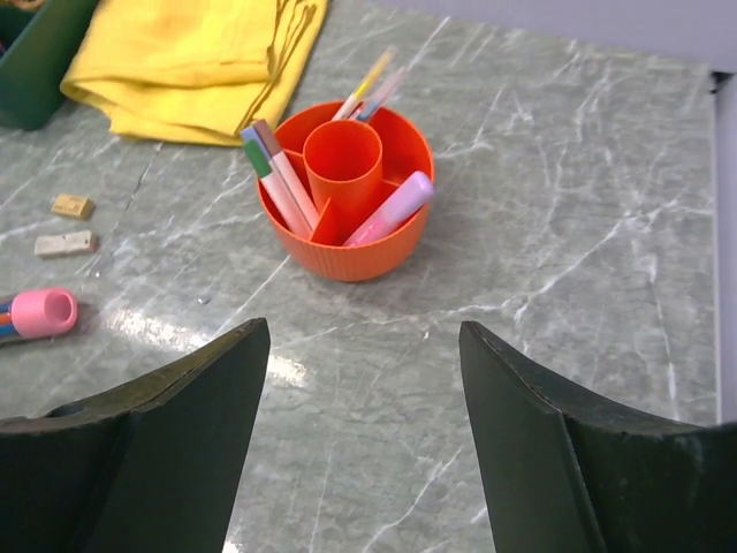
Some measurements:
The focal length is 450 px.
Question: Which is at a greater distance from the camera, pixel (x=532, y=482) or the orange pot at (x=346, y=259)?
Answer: The orange pot at (x=346, y=259).

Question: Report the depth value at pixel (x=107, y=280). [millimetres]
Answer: 445 mm.

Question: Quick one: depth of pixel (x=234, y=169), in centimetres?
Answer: 49.5 cm.

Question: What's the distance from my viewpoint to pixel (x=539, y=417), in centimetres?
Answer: 7.4 cm.

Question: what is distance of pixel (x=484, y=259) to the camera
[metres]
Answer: 0.449 m.

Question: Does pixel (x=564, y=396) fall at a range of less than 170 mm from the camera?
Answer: Yep.

